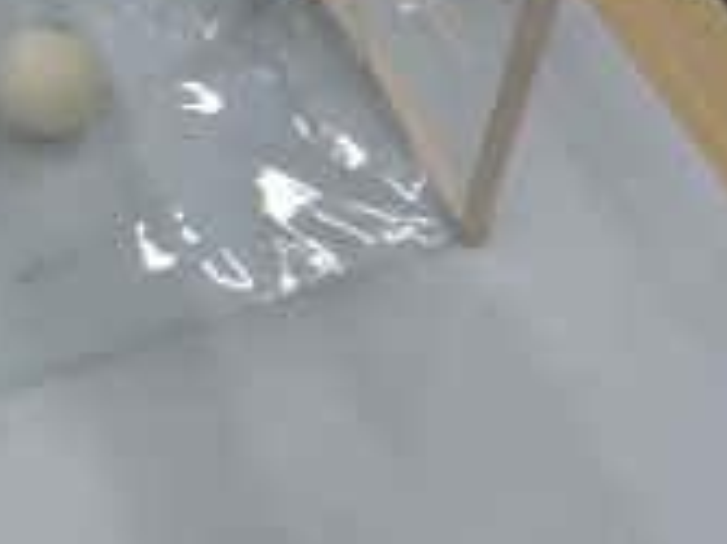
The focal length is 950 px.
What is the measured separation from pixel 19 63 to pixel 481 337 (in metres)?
0.185

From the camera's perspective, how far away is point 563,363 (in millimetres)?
341

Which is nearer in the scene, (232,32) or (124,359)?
(124,359)

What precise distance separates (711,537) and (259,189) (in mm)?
189

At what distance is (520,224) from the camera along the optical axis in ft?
1.202

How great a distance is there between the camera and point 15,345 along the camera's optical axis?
0.968 ft

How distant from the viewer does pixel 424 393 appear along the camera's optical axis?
0.323 metres

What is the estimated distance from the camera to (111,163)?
33.6 centimetres

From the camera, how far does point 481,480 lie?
1.026ft

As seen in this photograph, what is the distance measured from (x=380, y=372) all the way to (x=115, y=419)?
88 millimetres

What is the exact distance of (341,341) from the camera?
32.4cm

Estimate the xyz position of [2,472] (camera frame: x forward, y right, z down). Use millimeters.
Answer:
(276, -107, 59)

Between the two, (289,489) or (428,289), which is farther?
(428,289)

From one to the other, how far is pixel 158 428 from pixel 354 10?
197mm

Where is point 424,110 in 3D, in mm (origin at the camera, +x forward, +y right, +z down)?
(379, 24, -65)

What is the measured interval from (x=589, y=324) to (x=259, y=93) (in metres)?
0.151

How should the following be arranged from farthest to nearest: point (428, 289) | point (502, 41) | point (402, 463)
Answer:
point (502, 41) → point (428, 289) → point (402, 463)

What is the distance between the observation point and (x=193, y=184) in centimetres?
34.0

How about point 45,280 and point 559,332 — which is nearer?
point 45,280

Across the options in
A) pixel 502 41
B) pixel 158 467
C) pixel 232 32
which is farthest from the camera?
pixel 502 41

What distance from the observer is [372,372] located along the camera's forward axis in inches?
12.67

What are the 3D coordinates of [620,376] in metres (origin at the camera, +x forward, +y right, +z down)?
(0.344, 0.088, 0.035)

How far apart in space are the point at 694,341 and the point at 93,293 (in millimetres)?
215
